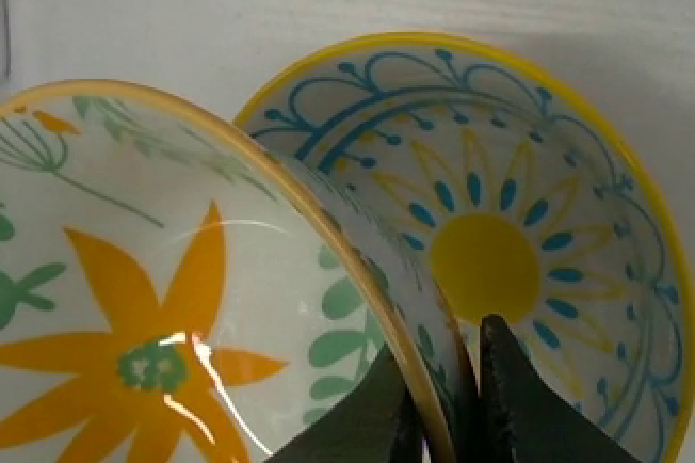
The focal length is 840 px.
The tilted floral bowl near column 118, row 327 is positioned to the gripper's left.
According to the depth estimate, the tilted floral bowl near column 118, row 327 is 16.6 centimetres from the camera.
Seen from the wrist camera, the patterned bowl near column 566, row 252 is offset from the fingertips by 2.6 centimetres to the right.
